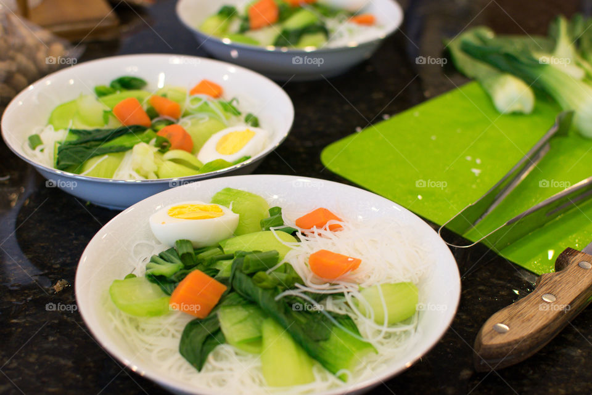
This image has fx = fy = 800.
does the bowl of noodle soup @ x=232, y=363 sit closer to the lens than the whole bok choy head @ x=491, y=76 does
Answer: yes
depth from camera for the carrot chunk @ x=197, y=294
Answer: roughly 44.7 cm
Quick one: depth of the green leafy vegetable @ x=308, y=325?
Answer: roughly 44.5 cm
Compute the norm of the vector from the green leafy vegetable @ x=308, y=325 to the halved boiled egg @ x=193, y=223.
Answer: roughly 10.0 cm
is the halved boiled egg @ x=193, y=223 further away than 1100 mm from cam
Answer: no
